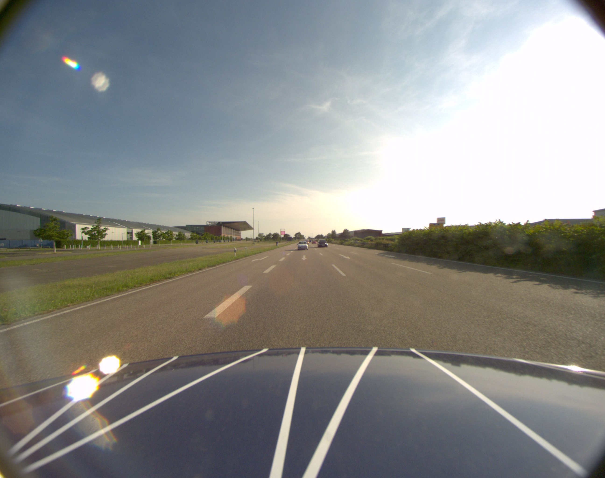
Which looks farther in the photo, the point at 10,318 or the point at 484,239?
the point at 484,239

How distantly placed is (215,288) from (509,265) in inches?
519

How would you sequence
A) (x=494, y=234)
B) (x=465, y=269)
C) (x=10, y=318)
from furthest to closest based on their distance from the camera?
(x=494, y=234) → (x=465, y=269) → (x=10, y=318)

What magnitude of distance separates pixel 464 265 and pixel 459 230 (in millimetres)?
3409

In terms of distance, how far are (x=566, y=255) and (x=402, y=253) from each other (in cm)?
1240

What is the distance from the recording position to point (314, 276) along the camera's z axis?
373 inches

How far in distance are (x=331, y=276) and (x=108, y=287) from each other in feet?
30.0

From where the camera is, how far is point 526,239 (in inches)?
383

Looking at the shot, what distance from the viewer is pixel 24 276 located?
16.9m

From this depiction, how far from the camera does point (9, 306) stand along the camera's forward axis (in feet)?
20.5

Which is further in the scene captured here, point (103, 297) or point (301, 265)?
point (301, 265)

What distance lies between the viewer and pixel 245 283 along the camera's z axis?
27.9 ft

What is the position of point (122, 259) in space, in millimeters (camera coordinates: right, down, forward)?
(-24924, 2440, 29205)

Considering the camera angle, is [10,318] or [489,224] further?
[489,224]

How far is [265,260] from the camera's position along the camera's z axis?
17719 mm

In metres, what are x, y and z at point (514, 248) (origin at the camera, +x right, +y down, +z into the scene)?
(9.73, 0.31, 9.81)

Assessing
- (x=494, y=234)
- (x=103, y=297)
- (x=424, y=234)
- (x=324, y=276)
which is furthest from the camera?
(x=424, y=234)

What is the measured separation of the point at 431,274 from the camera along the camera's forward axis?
918 centimetres

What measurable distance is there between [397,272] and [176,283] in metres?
9.93

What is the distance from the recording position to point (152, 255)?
36.1m

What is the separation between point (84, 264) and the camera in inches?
939

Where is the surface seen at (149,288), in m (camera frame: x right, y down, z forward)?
(-5.93, 1.81, 8.14)

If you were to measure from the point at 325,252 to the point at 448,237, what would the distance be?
1304 centimetres
